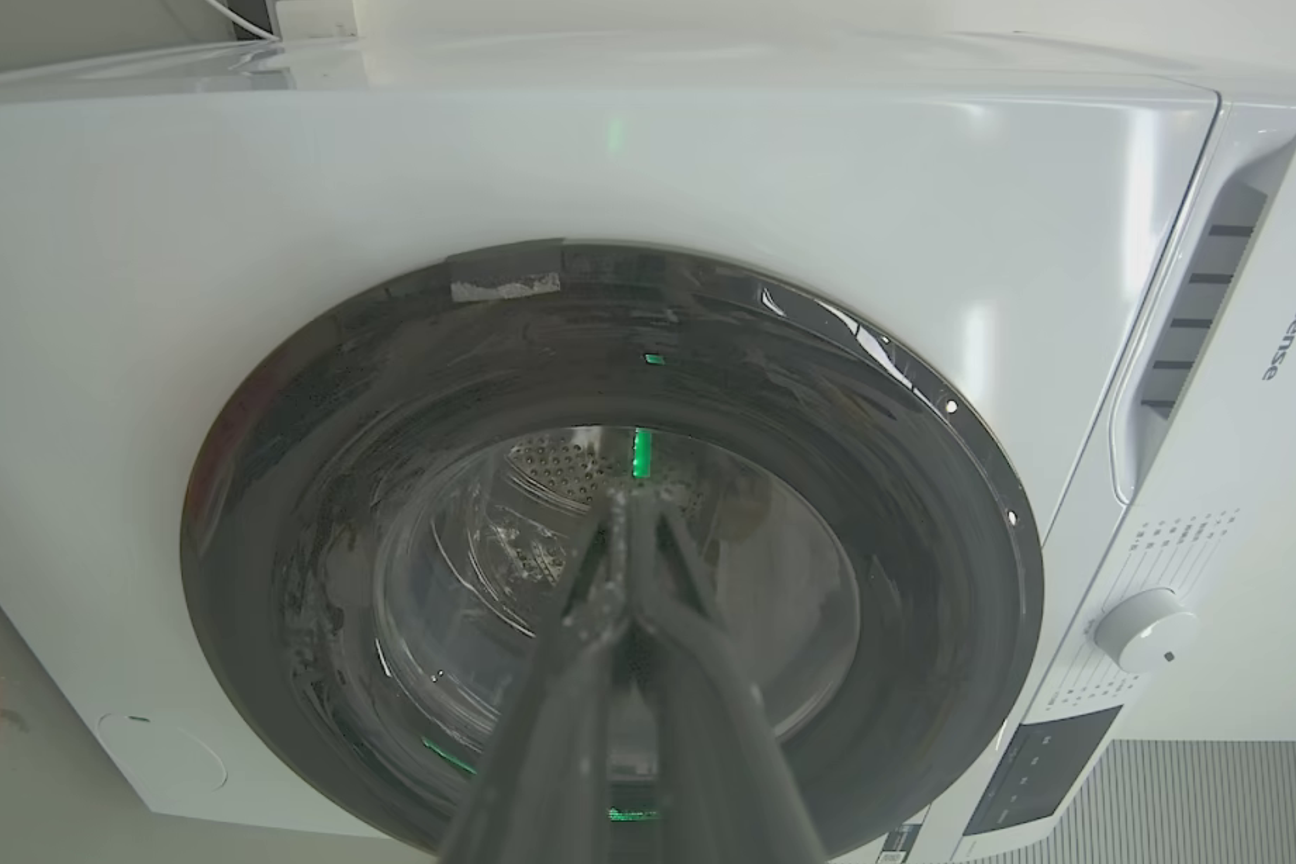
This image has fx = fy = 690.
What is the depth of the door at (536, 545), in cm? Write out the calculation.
Real size ≈ 46.0 cm
Endpoints: (180, 539), (1040, 554)
Apparent size = √((1040 - 180)² + (554 - 539)²) = 860 px
Depth = focal length × real size / apparent size = 690 × 46.0 / 860 = 36.9 cm
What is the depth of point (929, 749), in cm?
43.5
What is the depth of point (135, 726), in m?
0.55
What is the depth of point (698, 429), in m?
0.34
